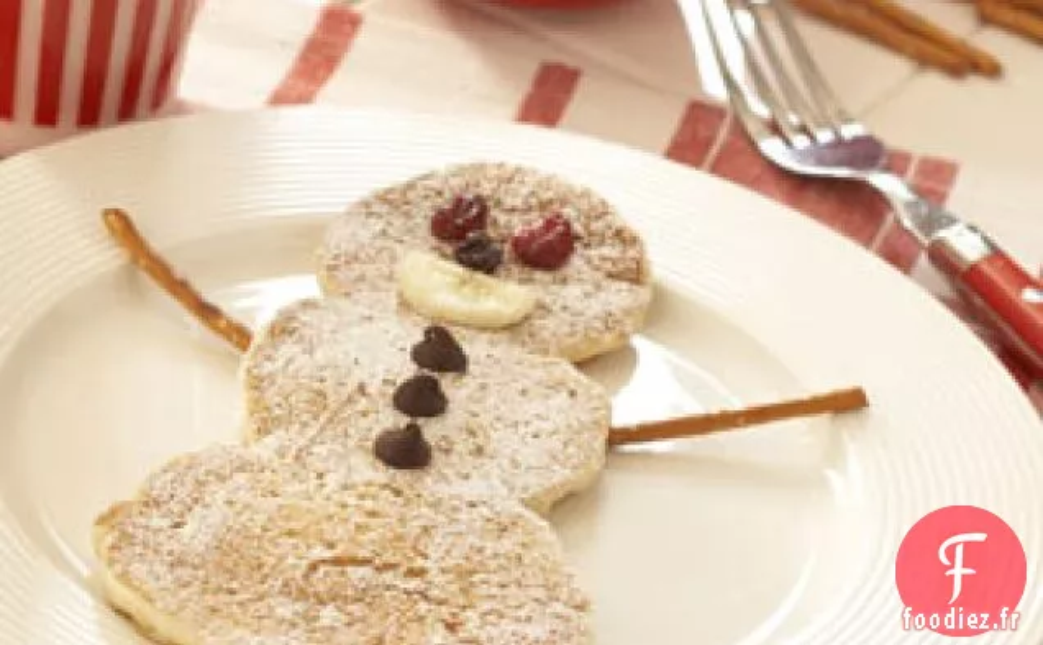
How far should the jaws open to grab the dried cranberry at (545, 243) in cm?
1.1cm

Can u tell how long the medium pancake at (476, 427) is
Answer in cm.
8.1cm

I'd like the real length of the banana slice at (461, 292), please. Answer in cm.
3.1cm

